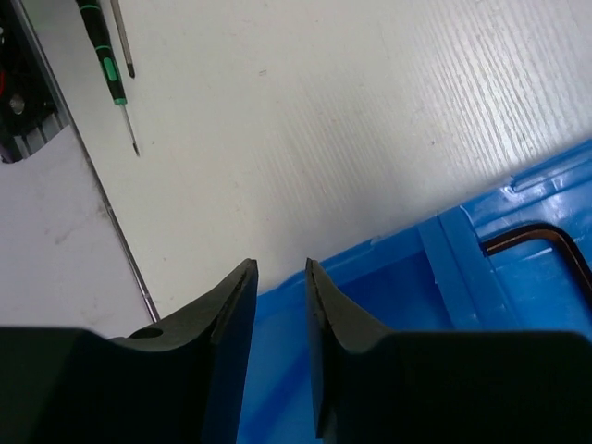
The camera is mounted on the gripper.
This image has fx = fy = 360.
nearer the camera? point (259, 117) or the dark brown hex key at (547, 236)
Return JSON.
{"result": "dark brown hex key at (547, 236)"}
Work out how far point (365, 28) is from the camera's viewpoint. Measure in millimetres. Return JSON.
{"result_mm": 247}
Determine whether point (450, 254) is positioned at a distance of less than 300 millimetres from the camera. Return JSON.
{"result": true}
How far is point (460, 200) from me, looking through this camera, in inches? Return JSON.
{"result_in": 9.5}
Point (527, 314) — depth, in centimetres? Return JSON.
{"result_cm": 23.5}
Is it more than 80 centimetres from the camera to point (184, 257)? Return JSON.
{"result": false}
